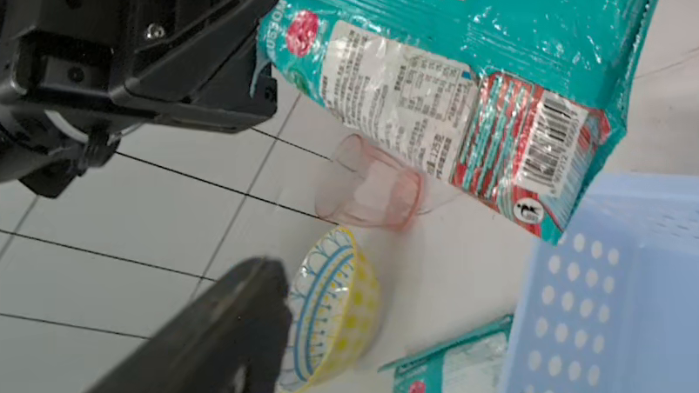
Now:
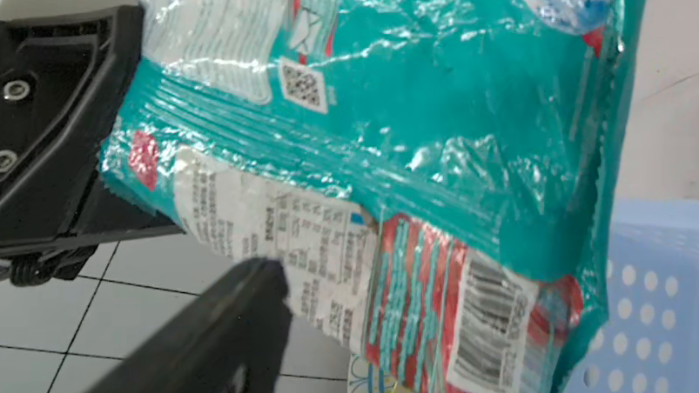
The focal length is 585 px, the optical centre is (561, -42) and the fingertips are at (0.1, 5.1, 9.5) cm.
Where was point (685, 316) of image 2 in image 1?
[622, 284]
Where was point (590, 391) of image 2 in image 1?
[539, 340]
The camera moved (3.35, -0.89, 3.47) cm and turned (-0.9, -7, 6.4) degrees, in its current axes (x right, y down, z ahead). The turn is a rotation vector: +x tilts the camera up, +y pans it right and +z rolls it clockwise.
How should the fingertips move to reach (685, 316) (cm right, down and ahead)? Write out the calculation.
Match in image 1: (622, 284)
Lens distortion: small
With the camera's turn undone = (622, 284) rotated by (0.9, 7, -6.4) degrees = (731, 267)
Shift in y = 267 - 316 = -49 px
Pixels from centre = 267 - (-42) = 309 px
Depth = (focal length × move down - pixels from centre × move ahead) / shift = (585 × (-0.89) - 309 × 3.47) / (-49) = (-520.65 - 1072.23) / (-49) = -1592.88 / (-49) = 32.5 cm
Right of the camera ≈ 6.9 cm
Down from the camera ≈ 18.7 cm
From the fingertips = (right, down, depth) - fingertips = (6.9, 18.7, 32.5) - (0.1, 5.1, 9.5) = (6.8, 13.6, 23.0) cm
Between the fingers? no
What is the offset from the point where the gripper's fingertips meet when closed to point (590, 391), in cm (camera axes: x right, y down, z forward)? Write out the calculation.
Match in image 1: (539, 340)
Lens distortion: small
With the camera's turn undone = (539, 340) rotated by (0.9, 7, -6.4) degrees = (653, 326)
Shift in y = 326 - 391 = -65 px
Pixels from centre = 326 - (-42) = 368 px
Depth = (focal length × move down - pixels from centre × move ahead) / shift = (585 × (-0.89) - 368 × 3.47) / (-65) = (-520.65 - 1276.96) / (-65) = -1797.61 / (-65) = 27.7 cm
Right of the camera ≈ 1.4 cm
Down from the camera ≈ 19.2 cm
From the fingertips = (right, down, depth) - fingertips = (1.4, 19.2, 27.7) - (0.1, 5.1, 9.5) = (1.3, 14.1, 18.2) cm
Between the fingers? no
